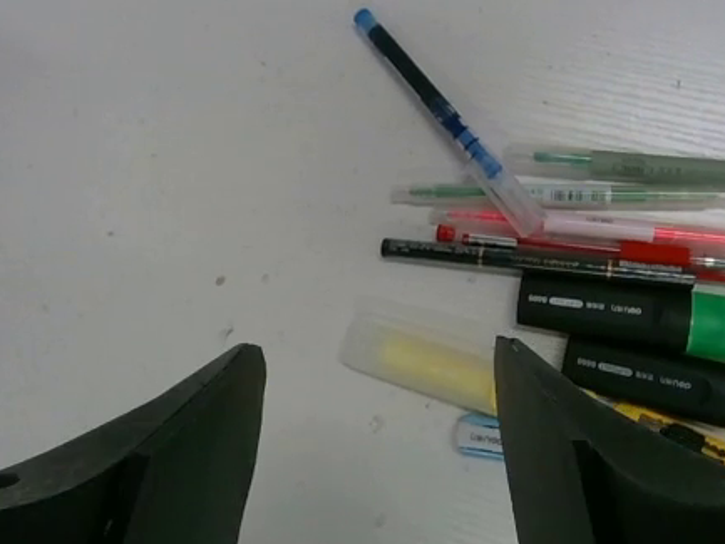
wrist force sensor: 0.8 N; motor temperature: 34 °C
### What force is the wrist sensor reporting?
The wrist sensor is reporting a force of 0.8 N.

### How far from the camera would you say the point at (x=642, y=315) is?
~0.276 m

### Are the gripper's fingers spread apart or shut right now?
Open

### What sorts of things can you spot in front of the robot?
Pens, thick markers, a clear-and-yellow item, gripper fingers

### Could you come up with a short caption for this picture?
Stationery scattered on a white table

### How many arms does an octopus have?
Eight

